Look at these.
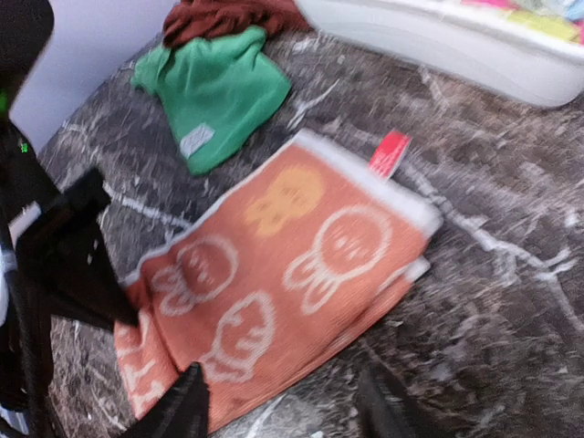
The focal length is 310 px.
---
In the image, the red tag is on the right.
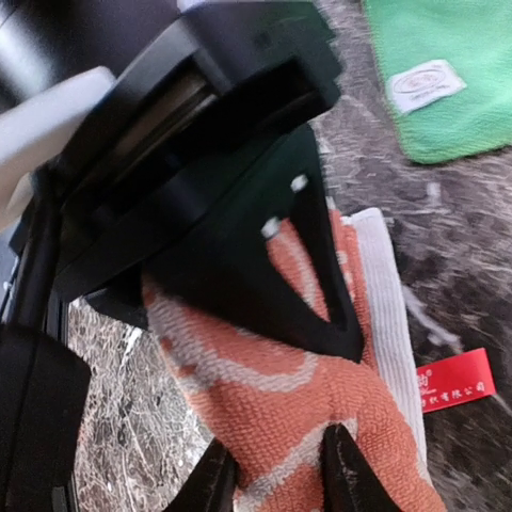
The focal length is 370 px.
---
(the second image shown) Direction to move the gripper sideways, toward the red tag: right.
